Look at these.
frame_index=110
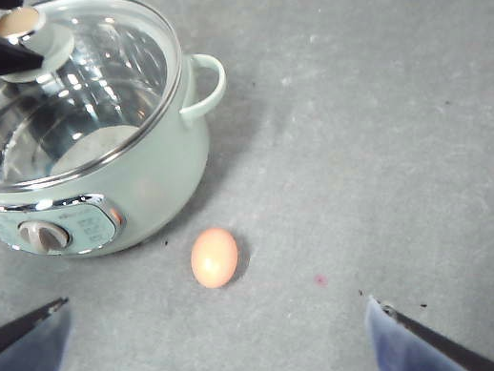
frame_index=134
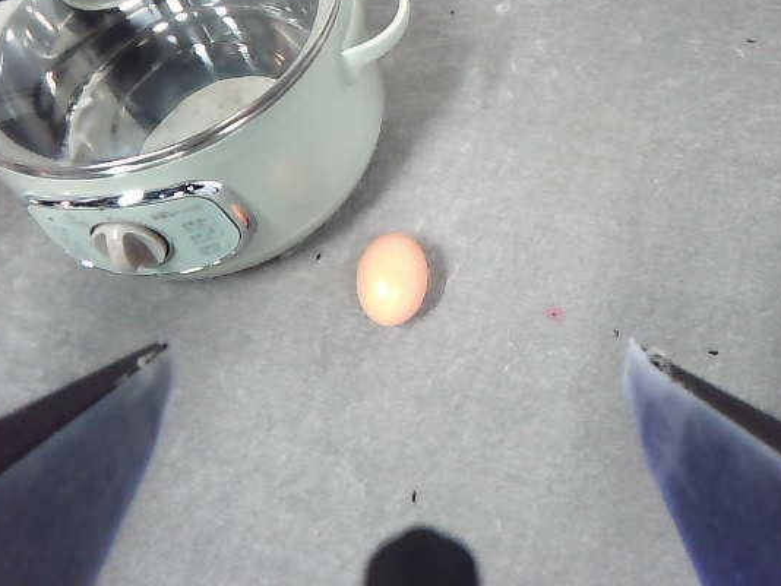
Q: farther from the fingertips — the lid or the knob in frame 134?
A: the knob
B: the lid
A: B
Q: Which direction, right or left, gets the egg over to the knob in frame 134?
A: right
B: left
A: B
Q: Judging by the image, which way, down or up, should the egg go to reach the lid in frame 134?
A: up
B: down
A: A
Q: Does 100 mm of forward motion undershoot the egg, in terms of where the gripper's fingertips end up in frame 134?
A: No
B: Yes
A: B
